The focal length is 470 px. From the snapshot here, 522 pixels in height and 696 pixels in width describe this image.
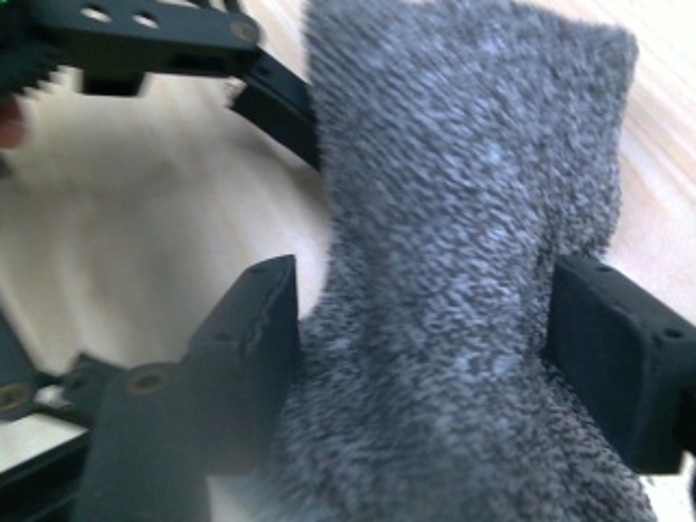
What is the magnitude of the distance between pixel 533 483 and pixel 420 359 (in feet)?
0.09

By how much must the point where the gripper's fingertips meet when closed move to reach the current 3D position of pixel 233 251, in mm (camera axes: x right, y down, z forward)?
(-53, -10, 43)

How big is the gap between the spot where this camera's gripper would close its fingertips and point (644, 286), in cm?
6.7

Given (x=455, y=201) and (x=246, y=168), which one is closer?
(x=455, y=201)

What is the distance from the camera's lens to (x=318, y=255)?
0.485 feet

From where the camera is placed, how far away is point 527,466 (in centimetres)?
7.8

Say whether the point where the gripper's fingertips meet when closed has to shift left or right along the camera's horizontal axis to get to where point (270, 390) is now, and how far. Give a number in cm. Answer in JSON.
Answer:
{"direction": "left", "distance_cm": 3.0}

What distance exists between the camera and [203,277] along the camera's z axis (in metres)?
0.15

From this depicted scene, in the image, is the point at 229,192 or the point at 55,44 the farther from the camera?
the point at 229,192

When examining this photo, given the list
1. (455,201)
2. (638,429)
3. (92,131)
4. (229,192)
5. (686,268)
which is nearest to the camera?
(638,429)

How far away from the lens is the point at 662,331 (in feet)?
0.21

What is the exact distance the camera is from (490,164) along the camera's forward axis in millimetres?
93

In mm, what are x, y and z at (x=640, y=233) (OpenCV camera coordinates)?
(85, -8, 131)

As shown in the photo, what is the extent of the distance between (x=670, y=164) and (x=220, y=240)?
143 millimetres

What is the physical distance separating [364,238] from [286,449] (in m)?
0.04

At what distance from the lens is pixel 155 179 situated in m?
0.17

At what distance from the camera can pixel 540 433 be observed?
8.2 centimetres

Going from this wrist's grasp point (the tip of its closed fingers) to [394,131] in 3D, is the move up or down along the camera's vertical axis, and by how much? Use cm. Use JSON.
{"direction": "up", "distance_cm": 3.3}

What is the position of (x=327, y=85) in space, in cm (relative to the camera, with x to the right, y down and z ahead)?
(-0.4, -3.9, 10.6)

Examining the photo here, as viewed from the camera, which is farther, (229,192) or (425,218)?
(229,192)

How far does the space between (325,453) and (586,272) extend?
0.06 metres

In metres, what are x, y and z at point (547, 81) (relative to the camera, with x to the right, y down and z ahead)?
(0.045, -0.040, 0.102)

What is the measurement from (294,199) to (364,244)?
63 mm

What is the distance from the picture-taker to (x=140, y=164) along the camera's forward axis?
17.5cm

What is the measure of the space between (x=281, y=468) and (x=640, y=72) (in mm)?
162

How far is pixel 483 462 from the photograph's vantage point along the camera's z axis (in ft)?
0.25

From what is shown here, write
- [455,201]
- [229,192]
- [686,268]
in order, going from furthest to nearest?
[229,192] → [686,268] → [455,201]
